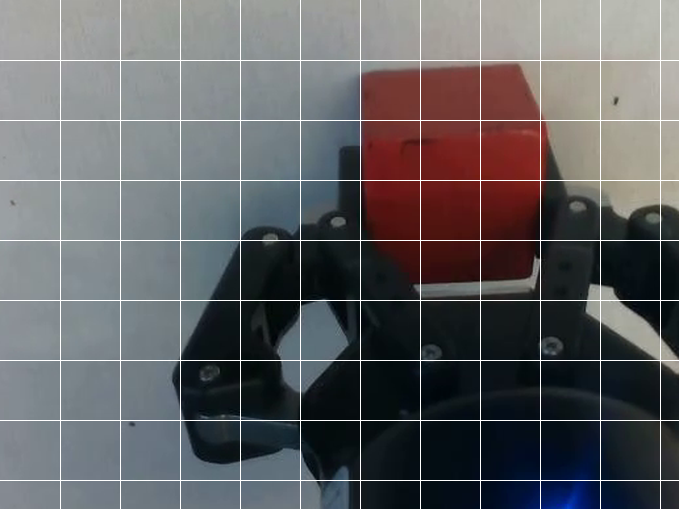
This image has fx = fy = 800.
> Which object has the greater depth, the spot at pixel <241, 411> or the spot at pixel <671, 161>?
The spot at pixel <671, 161>
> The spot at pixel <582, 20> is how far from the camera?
24.1 cm
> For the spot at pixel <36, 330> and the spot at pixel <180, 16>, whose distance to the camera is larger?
The spot at pixel <36, 330>
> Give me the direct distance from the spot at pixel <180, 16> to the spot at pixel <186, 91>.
2.4 cm
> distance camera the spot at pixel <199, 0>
24.4 cm
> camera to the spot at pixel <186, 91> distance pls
26.0 cm
